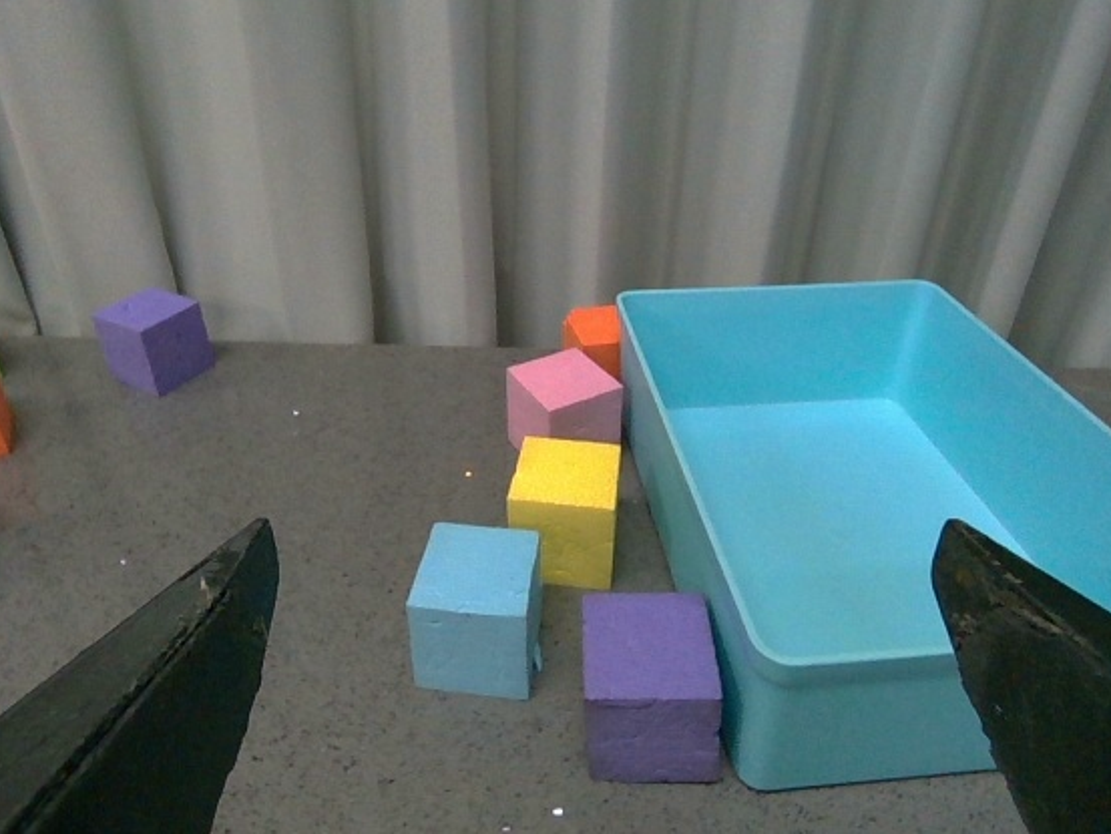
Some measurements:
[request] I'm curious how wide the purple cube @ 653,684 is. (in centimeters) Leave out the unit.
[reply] 5.6
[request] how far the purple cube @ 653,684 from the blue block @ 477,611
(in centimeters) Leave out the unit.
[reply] 8.8
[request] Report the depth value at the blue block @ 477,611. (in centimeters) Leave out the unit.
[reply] 37.6
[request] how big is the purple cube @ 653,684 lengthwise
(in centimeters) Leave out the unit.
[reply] 8.3
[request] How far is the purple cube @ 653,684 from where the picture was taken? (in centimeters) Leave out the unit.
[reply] 33.8
